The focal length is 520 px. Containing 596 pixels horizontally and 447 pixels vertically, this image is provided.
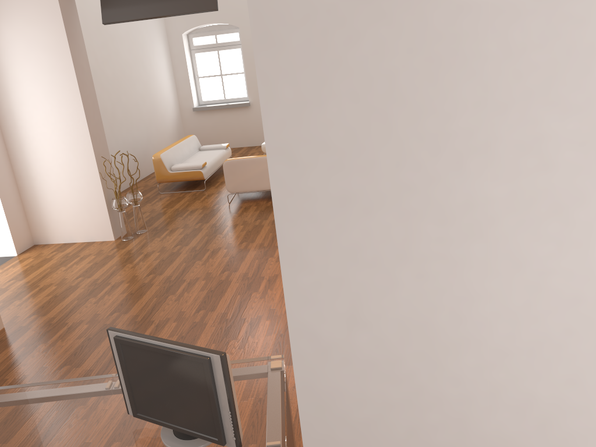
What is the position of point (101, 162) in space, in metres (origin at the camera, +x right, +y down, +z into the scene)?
(-2.41, -0.75, 6.32)

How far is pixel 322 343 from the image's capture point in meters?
1.02

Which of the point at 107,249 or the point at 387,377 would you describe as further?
the point at 107,249

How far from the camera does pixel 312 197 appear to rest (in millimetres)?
921

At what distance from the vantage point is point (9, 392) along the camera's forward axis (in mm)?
2293

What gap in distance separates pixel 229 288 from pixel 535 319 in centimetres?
405

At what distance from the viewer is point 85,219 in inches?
255

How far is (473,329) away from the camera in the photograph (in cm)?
97

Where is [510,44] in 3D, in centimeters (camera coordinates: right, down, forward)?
(33, -28, 80)

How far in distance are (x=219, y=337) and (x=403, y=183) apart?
335 cm

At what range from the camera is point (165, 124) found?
11078mm

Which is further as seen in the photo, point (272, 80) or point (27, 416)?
point (27, 416)

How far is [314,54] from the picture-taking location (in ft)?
2.75

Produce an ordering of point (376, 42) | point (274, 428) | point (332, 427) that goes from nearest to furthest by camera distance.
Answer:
point (376, 42), point (332, 427), point (274, 428)

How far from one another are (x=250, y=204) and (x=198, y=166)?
4.84 ft

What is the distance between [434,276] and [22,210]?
672 centimetres

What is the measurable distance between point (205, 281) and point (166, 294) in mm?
394

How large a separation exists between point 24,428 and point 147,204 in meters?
6.24

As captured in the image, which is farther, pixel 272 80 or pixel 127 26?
pixel 127 26

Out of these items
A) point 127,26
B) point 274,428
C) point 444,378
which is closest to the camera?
point 444,378

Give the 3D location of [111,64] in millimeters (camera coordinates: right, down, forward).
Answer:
(-3227, -2744, 8929)

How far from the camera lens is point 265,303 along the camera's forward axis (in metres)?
4.47

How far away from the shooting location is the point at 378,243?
93cm
